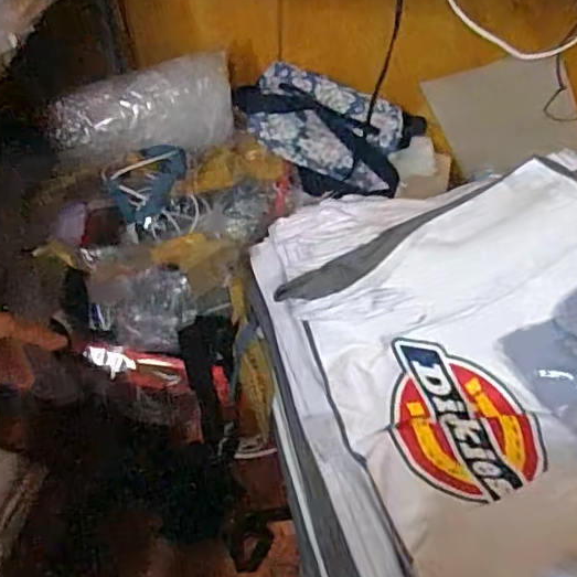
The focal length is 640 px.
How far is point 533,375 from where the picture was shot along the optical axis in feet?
2.207

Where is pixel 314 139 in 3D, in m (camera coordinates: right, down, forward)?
(0.041, -0.246, 1.055)

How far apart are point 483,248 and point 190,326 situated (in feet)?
1.343

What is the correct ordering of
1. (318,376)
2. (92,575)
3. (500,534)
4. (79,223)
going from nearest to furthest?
1. (500,534)
2. (318,376)
3. (79,223)
4. (92,575)

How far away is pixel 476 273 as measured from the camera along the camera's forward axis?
70.6 cm

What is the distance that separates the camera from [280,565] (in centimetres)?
122.5

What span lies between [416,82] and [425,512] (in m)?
0.734

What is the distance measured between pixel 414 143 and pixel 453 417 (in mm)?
577

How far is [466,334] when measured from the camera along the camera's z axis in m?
0.704

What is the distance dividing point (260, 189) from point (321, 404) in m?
0.418

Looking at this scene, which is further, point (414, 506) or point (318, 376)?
point (318, 376)

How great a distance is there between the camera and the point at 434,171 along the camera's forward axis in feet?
3.694

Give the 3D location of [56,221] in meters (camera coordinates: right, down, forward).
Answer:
(-0.390, -0.113, 1.039)

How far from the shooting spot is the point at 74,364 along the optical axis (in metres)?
0.979

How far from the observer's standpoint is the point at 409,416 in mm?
679

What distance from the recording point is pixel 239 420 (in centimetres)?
129.7

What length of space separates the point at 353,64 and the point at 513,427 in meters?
0.681

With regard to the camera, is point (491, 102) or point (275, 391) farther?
point (491, 102)

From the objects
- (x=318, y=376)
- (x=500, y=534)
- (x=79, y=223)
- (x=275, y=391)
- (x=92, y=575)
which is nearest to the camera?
(x=500, y=534)

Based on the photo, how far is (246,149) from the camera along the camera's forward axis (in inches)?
42.11

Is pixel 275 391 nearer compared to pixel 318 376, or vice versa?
pixel 318 376

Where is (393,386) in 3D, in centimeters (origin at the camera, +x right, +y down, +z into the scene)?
(10.6, 10.0, 69.2)

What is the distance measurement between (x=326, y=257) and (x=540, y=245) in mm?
219
